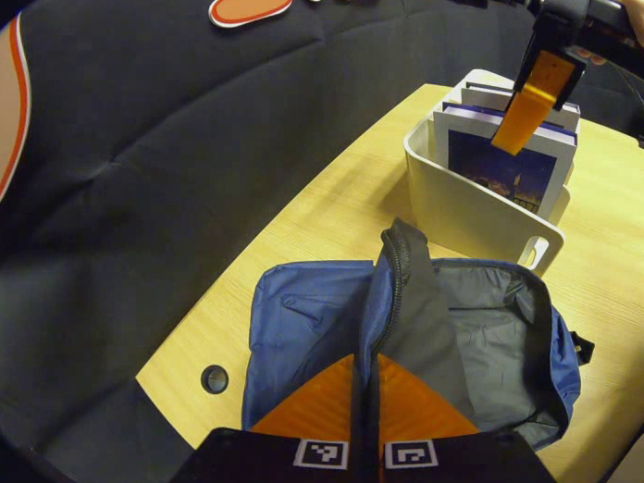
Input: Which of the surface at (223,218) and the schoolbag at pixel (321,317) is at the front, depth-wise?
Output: the schoolbag at pixel (321,317)
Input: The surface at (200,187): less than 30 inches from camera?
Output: yes
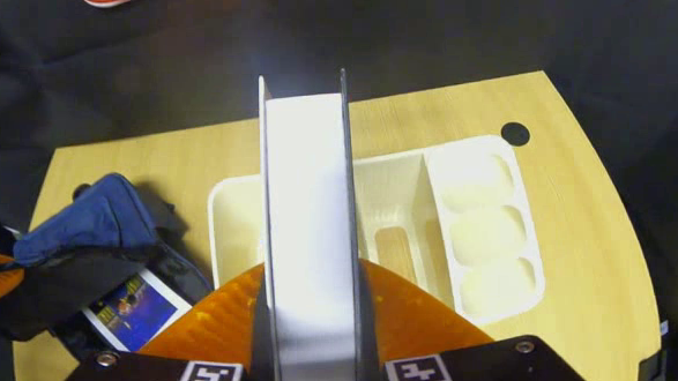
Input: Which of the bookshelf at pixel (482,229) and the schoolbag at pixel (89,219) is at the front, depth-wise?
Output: the bookshelf
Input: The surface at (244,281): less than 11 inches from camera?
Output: yes
